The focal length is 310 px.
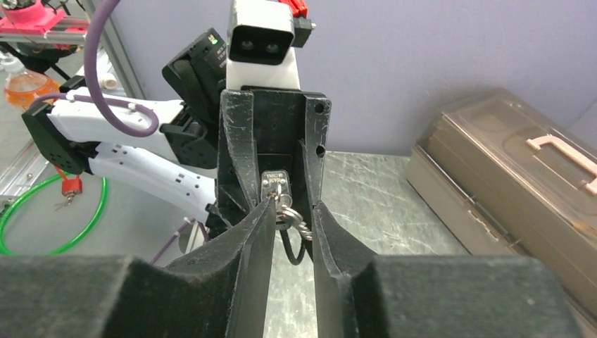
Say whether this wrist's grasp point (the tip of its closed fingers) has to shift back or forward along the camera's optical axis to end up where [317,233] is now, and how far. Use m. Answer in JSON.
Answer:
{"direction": "back", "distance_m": 0.051}

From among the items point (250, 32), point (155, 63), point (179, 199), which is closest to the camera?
point (250, 32)

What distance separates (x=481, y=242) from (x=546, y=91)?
37.2cm

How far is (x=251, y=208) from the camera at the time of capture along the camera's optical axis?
0.204 metres

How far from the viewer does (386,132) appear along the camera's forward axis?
763 mm

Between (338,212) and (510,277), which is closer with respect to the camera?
(510,277)

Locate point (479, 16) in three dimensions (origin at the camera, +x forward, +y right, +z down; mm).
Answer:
(538, 313, -269)

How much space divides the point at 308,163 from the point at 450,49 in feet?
1.673

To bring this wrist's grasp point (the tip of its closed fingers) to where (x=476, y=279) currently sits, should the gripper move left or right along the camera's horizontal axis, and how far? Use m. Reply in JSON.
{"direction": "right", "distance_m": 0.024}

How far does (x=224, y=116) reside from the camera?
21.1 centimetres

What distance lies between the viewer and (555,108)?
0.686 metres

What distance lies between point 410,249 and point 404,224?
0.184ft

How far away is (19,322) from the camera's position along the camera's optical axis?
29 mm

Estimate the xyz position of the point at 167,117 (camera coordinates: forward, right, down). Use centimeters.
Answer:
(36.4, -16.4, -6.0)

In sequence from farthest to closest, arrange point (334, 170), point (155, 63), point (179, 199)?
point (334, 170)
point (155, 63)
point (179, 199)

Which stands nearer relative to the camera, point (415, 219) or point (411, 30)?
point (411, 30)

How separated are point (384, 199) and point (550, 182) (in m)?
0.301

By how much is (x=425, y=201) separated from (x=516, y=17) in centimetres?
38.6

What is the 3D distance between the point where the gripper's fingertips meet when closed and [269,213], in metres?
0.025

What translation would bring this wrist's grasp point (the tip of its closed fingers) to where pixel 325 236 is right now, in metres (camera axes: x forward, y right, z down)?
(-0.055, 0.012, 0.003)

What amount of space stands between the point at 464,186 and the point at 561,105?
0.345m

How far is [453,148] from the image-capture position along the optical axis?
0.574 m

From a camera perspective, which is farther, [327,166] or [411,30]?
[327,166]

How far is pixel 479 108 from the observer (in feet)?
1.909

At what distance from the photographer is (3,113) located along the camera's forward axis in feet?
2.638

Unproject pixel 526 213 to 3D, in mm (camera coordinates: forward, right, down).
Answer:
(478, 351, 72)

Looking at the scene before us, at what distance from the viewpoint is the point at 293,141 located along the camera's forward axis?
250mm
